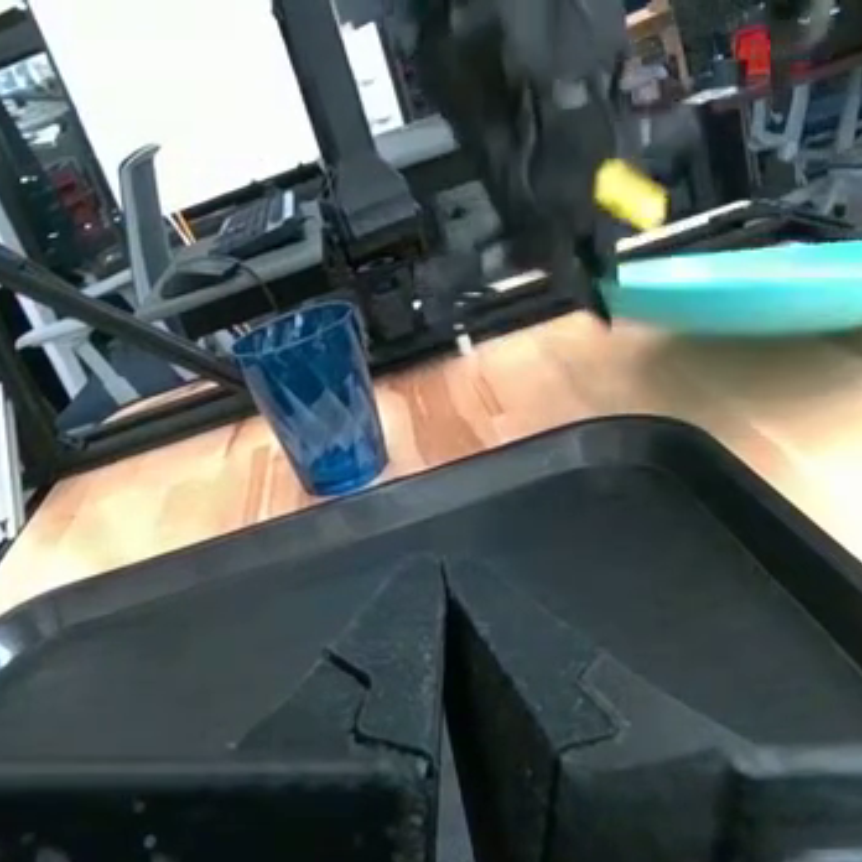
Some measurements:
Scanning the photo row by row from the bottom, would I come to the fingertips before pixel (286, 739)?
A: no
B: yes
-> A: no
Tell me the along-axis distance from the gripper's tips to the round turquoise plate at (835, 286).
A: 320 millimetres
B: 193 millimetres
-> A: 320 millimetres
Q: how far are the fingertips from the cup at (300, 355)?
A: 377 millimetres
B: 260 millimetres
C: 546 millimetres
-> A: 377 millimetres
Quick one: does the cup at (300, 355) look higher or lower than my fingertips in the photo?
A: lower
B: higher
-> B: higher
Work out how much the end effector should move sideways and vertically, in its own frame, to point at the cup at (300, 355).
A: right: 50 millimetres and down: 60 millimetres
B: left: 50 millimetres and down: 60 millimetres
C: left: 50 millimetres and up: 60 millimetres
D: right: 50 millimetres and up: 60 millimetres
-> B: left: 50 millimetres and down: 60 millimetres
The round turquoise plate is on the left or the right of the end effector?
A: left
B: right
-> B: right
